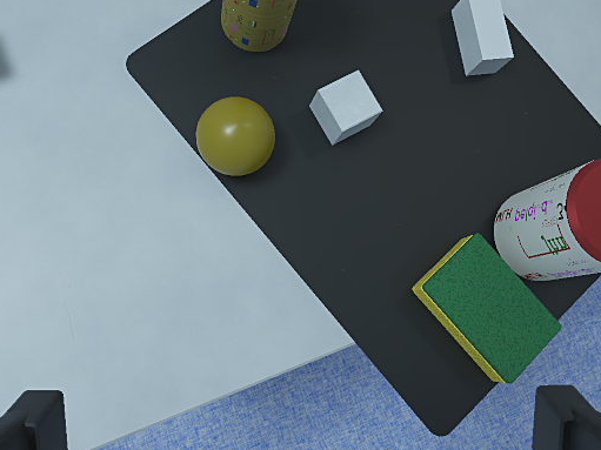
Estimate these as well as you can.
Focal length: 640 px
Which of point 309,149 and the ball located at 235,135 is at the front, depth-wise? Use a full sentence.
Point 309,149 and the ball located at 235,135 differ in depth, and the closer of them is the ball located at 235,135.
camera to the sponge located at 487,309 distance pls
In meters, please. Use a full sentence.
The z-distance from the camera to the sponge located at 487,309 is 0.470 meters.
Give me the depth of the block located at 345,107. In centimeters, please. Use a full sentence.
Measured from the camera, the block located at 345,107 is 46.8 centimeters away.
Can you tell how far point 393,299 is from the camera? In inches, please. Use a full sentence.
Looking through the camera, point 393,299 is about 19.2 inches away.
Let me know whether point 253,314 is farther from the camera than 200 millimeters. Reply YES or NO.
YES
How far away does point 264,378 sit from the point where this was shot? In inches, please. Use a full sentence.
From the lens, point 264,378 is about 18.2 inches away.
